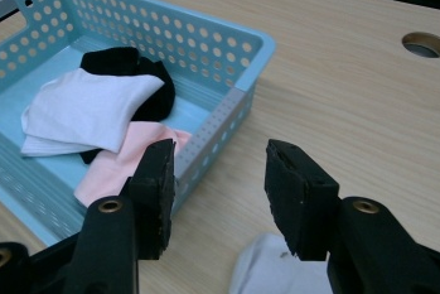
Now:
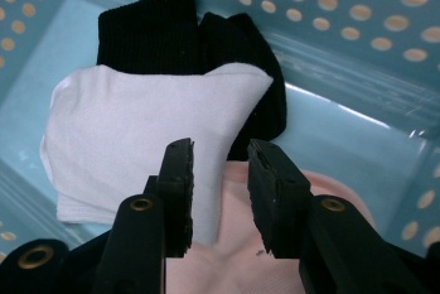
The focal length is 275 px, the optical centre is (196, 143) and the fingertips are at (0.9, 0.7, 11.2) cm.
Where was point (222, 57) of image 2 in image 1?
[143, 73]
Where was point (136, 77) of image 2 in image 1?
[96, 75]
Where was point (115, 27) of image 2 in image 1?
[91, 58]
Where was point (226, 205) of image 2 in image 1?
[128, 136]
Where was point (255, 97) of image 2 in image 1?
[153, 88]
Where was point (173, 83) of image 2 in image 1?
[114, 77]
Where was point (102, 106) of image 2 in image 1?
[74, 84]
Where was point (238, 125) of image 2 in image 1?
[142, 100]
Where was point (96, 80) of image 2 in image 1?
[74, 74]
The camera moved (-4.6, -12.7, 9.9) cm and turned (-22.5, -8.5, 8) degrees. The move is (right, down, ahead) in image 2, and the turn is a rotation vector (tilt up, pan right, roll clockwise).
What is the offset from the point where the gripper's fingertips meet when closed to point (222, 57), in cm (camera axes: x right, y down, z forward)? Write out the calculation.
Same point in image 1: (143, 73)
Lens distortion: small
Without the rotation = (143, 73) rotated by (22.5, 8.5, -8) degrees = (159, -51)
Disparity in y = -51 - 57 = -108 px
Pixels from centre = -51 - 143 = -194 px
Depth = (focal length · move down - pixels from centre · move ahead) / disparity = (275 · (-12.7) - (-194) · 9.9) / (-108) = (-3492.5 - (-1920.6)) / (-108) = -1571.9 / (-108) = 14.6 cm
Right of the camera = (x - centre x) · depth / focal length = (222 - 196) · 14.6 / 275 = 1.4 cm
Down from the camera = (y - centre y) · depth / focal length = (57 - 143) · 14.6 / 275 = -4.6 cm
Offset = (right, down, depth) - fingertips = (1.4, -4.6, 14.6) - (0.9, 0.7, 11.2) = (0.5, -5.3, 3.4) cm
If I closed now, would that point be between the fingertips? no
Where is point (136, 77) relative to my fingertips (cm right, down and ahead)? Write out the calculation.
Same point in image 1: (96, 75)
Lens distortion: small
Without the rotation = (96, 75) rotated by (22.5, 8.5, -8) degrees = (109, -37)
Disparity in y = -37 - 77 = -114 px
Pixels from centre = -37 - 143 = -180 px
Depth = (focal length · move down - pixels from centre · move ahead) / disparity = (275 · (-12.7) - (-180) · 9.9) / (-114) = (-3492.5 - (-1782)) / (-114) = -1710.5 / (-114) = 15.0 cm
Right of the camera = (x - centre x) · depth / focal length = (136 - 196) · 15.0 / 275 = -3.3 cm
Down from the camera = (y - centre y) · depth / focal length = (77 - 143) · 15.0 / 275 = -3.6 cm
Offset = (right, down, depth) - fingertips = (-3.3, -3.6, 15.0) - (0.9, 0.7, 11.2) = (-4.2, -4.3, 3.8) cm
If I closed now, would that point be between the fingertips? no
